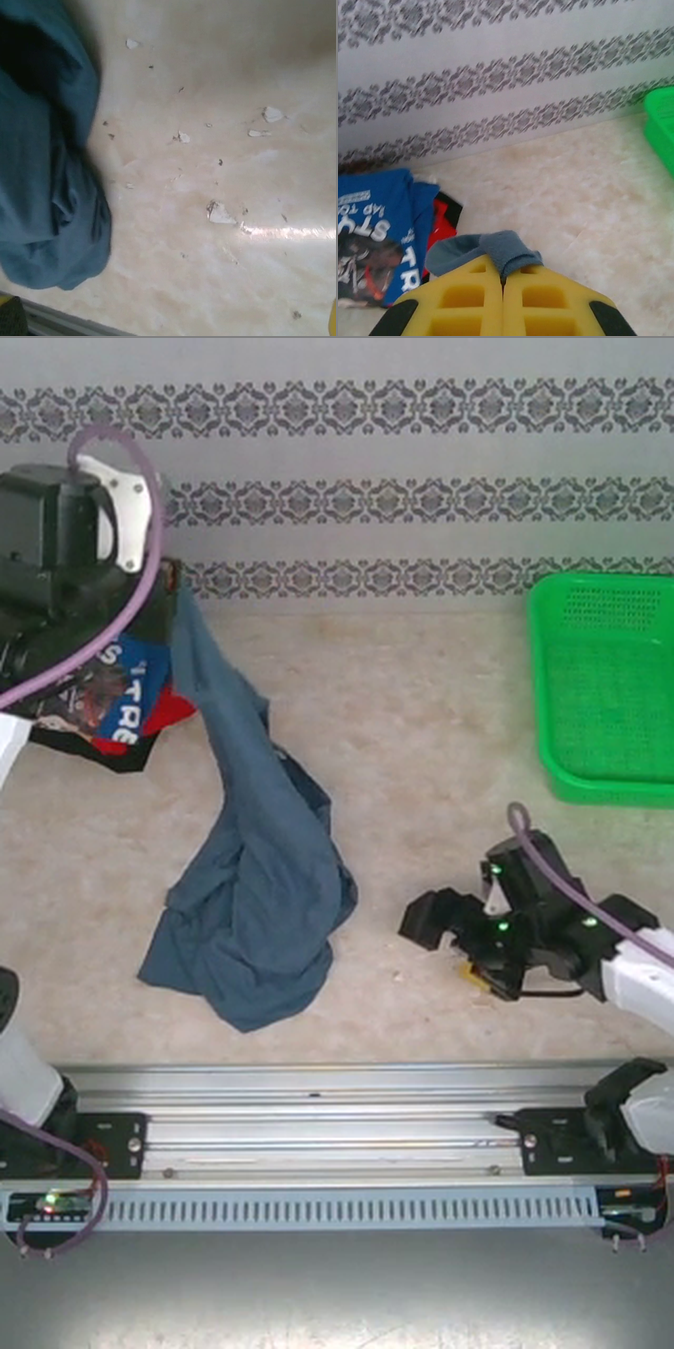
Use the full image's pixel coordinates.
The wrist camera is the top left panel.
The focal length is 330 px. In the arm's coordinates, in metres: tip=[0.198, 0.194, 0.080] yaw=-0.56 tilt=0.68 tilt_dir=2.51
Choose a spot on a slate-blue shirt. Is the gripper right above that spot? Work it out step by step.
Slate-blue shirt: at (0, 135)
Where the gripper would land: (279, 216)
Error right in the picture ≈ -0.118 m
Error up in the picture ≈ 0.031 m
Picture right, in the arm's axes = (cos(yaw), sin(yaw)) = (cos(-0.56), sin(-0.56)) = (0.847, -0.531)
Picture up, in the arm's axes = (-sin(yaw), cos(yaw)) = (0.531, 0.847)
Move = error right · picture right + error up · picture up = -0.118 · (0.847, -0.531) + 0.031 · (0.531, 0.847) = (-0.083, 0.089) m
Goal = tip + move = (0.198, 0.194) + (-0.083, 0.089) = (0.115, 0.283) m
Distance to move = √((-0.083)² + 0.089²) = 0.122 m
Lined up (within 0.02 m)? 0.122 ≥ 0.02, so no
